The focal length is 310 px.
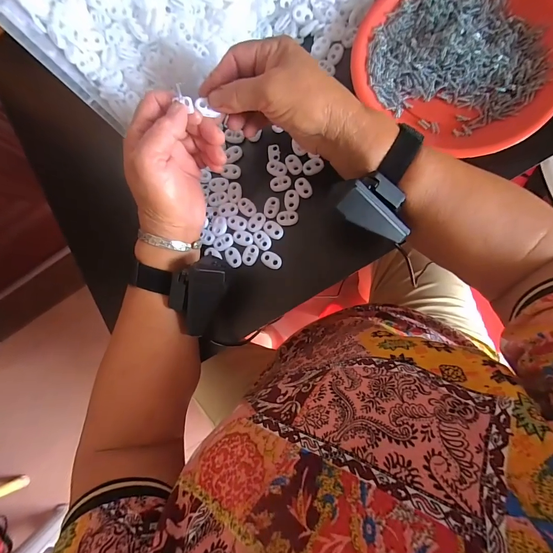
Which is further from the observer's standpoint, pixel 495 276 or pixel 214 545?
pixel 495 276

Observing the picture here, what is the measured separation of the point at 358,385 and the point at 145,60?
362mm

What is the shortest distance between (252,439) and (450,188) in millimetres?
242

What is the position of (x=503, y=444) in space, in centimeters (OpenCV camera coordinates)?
(11.7, 8.6, 16.1)

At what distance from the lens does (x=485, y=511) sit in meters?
0.14

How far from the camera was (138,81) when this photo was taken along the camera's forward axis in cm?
31.0

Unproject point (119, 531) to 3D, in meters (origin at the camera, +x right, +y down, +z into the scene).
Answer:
(-0.106, 0.173, 0.212)

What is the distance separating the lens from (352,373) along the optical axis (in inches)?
9.36

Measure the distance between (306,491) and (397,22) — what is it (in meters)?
0.42

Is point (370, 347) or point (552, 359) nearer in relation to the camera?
point (552, 359)

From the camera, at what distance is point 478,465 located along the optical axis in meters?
0.15

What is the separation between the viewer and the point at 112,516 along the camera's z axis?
0.22 m

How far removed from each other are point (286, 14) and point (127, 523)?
1.579 ft

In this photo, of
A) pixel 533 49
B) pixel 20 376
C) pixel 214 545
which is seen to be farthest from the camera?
pixel 20 376

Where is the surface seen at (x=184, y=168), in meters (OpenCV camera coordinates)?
(-0.086, -0.101, 0.292)

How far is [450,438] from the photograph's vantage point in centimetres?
16.5

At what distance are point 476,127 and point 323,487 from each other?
344 millimetres

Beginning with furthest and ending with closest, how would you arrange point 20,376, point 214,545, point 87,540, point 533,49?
point 20,376 > point 533,49 > point 87,540 > point 214,545

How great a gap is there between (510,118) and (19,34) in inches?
16.39

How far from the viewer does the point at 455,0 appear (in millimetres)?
309

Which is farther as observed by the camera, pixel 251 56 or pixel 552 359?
pixel 251 56

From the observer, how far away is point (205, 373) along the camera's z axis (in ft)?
1.91

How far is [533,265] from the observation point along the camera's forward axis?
24.5cm
